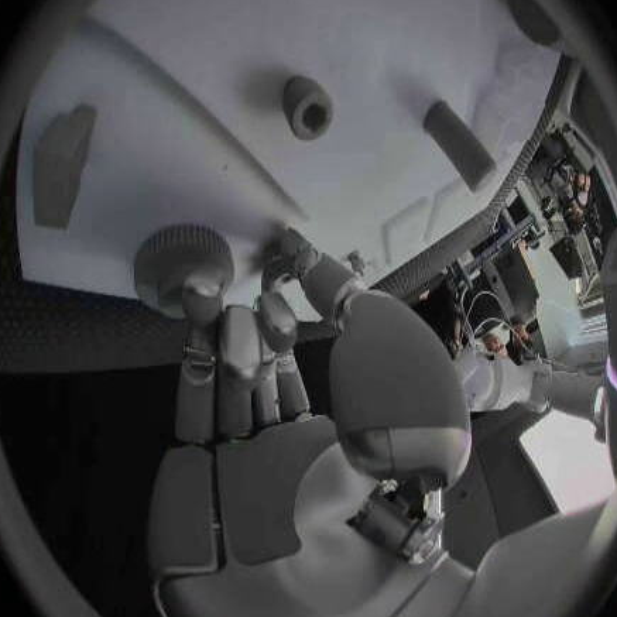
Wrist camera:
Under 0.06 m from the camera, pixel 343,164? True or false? false
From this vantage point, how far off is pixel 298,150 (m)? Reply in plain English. The distance between the lens and pixel 298,150 is 0.064 m.
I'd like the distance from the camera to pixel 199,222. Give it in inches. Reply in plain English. In camera coordinates, pixel 199,222 has a depth of 3.3 in.
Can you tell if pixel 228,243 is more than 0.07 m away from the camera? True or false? true
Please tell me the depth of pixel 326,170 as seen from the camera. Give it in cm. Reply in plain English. The depth of pixel 326,170 is 8.0 cm.
